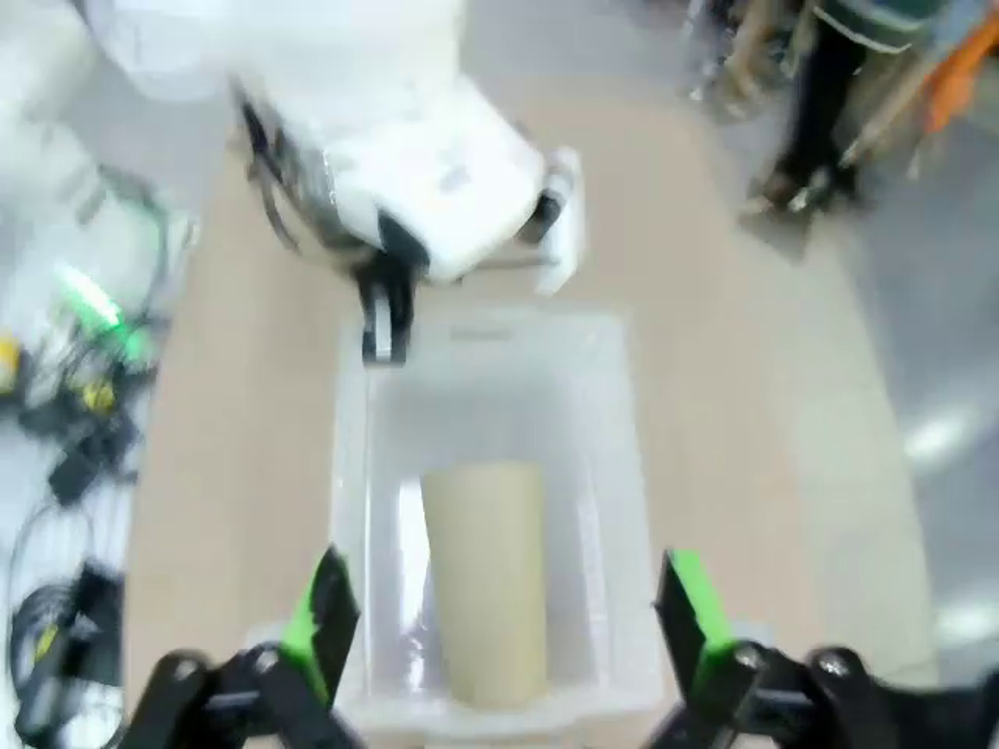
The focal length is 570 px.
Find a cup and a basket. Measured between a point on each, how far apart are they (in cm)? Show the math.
Cup: pixel (486, 578), depth ≈ 30.8 cm
Basket: pixel (353, 468), depth ≈ 44.4 cm
Offset in the image plane ≈ 12.0 cm
Depth offset = 44.4 - 30.8 = 13.6 cm
Total distance = √(offset in the image plane² + depth offset²) = √(12.0² + 13.6²) = 18.1 cm
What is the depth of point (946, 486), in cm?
136.2
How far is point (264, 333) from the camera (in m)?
0.485
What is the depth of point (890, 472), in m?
1.371
